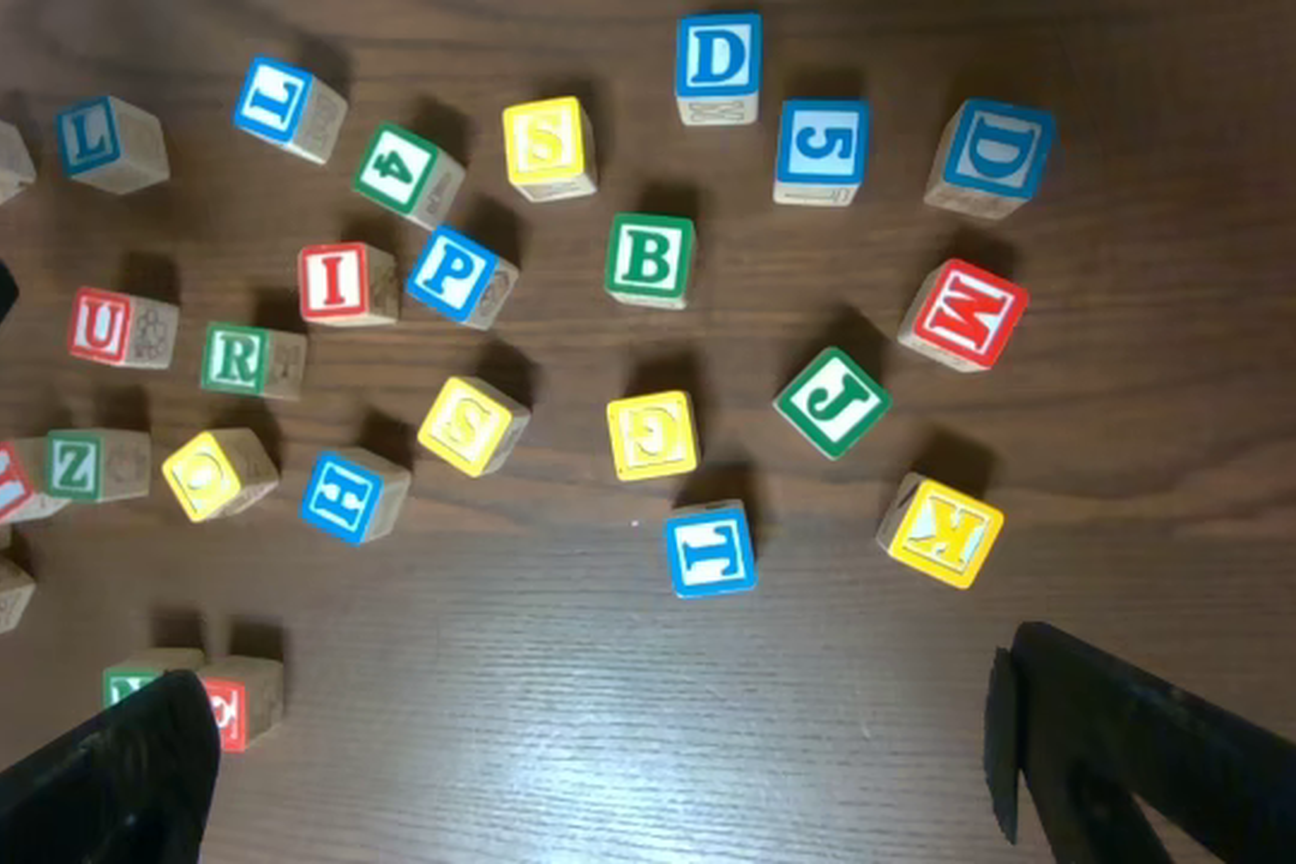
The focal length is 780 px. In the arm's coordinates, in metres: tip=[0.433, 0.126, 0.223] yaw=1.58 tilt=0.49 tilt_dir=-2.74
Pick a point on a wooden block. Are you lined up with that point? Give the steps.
Wooden block: pixel (939, 526)
Where the gripper would land: (692, 536)
Error right in the image ~ 0.086 m
Error up in the image ~ 0.005 m
Image right, in the arm's axes = (cos(yaw), sin(yaw)) = (cos(1.58), sin(1.58)) = (-0.009, 1.000)
Image up, in the arm's axes = (-sin(yaw), cos(yaw)) = (-1.000, -0.009)
Move = error right * image right + error up * image up = 0.086 * (-0.009, 1.000) + 0.005 * (-1.000, -0.009) = (-0.006, 0.086) m
New position = tip + move = (0.433, 0.126) + (-0.006, 0.086) = (0.427, 0.212) m
Distance to move = sqrt((-0.006)**2 + 0.086**2) = 0.086 m
Lined up (within 0.02 m)? 0.086 >= 0.02, so no
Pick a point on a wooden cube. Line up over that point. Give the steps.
Wooden cube: pixel (219, 469)
Where the gripper would land: (692, 536)
Error right in the image ~ -0.200 m
Error up in the image ~ 0.023 m
Image right, in the arm's axes = (cos(yaw), sin(yaw)) = (cos(1.58), sin(1.58)) = (-0.009, 1.000)
Image up, in the arm's axes = (-sin(yaw), cos(yaw)) = (-1.000, -0.009)
Move = error right * image right + error up * image up = -0.200 * (-0.009, 1.000) + 0.023 * (-1.000, -0.009) = (-0.021, -0.200) m
New position = tip + move = (0.433, 0.126) + (-0.021, -0.200) = (0.412, -0.074) m
Distance to move = sqrt((-0.021)**2 + (-0.200)**2) = 0.201 m
Lined up before the move (within 0.02 m)? 0.201 >= 0.02, so no
